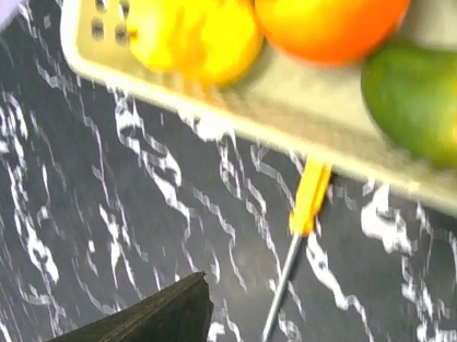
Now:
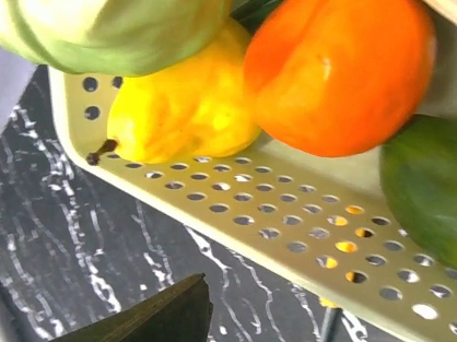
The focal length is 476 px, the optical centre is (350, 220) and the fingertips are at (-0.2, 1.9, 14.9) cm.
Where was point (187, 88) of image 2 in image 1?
[199, 4]
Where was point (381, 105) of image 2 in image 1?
[378, 11]
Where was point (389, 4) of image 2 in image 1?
out of view
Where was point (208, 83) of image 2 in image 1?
[216, 4]
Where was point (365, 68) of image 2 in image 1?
out of view
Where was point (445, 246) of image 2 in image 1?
[417, 133]
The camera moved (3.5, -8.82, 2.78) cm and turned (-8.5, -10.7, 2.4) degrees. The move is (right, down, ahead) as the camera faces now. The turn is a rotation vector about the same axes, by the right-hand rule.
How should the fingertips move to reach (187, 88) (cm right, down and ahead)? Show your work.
Same point in image 1: (199, 4)
Lens distortion: small
With the camera's turn undone = (199, 4) rotated by (8.5, 10.7, -2.4) degrees = (274, -71)
Shift in y = -71 - 88 = -159 px
Pixels from centre = -71 - 220 = -291 px
Depth = (focal length * move down - pixels from centre * move ahead) / shift = (476 * (-8.82) - (-291) * 2.78) / (-159) = (-4198.32 - (-808.98)) / (-159) = -3389.34 / (-159) = 21.3 cm
Right of the camera = (x - centre x) * depth / focal length = (187 - 350) * 21.3 / 476 = -7.3 cm
Down from the camera = (y - centre y) * depth / focal length = (88 - 220) * 21.3 / 476 = -5.9 cm
Offset = (right, down, depth) - fingertips = (-7.3, -5.9, 21.3) - (-0.2, 1.9, 14.9) = (-7.1, -7.8, 6.4) cm
Is that point where the fingertips would close? no
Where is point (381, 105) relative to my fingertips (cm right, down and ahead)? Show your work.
Same point in image 1: (378, 11)
Lens distortion: small
With the camera's turn undone = (378, 11) rotated by (8.5, 10.7, -2.4) degrees = (464, -91)
Shift in y = -91 - 105 = -196 px
Pixels from centre = -91 - 220 = -311 px
Depth = (focal length * move down - pixels from centre * move ahead) / shift = (476 * (-8.82) - (-311) * 2.78) / (-196) = (-4198.32 - (-864.58)) / (-196) = -3333.74 / (-196) = 17.0 cm
Right of the camera = (x - centre x) * depth / focal length = (381 - 350) * 17.0 / 476 = 1.1 cm
Down from the camera = (y - centre y) * depth / focal length = (105 - 220) * 17.0 / 476 = -4.1 cm
Offset = (right, down, depth) - fingertips = (1.1, -4.1, 17.0) - (-0.2, 1.9, 14.9) = (1.3, -6.0, 2.1) cm
Is that point where the fingertips would close? no
